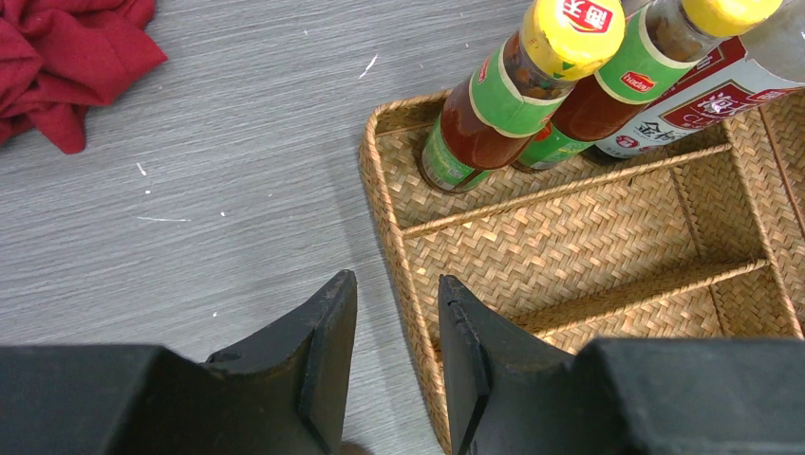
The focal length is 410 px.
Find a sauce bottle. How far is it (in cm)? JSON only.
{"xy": [501, 104], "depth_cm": 17.5}
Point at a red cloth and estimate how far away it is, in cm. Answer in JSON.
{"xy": [79, 51], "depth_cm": 25.8}
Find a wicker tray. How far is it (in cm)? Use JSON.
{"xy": [622, 250], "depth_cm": 33.2}
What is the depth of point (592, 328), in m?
0.322
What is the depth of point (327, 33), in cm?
32.2
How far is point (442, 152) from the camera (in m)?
0.246
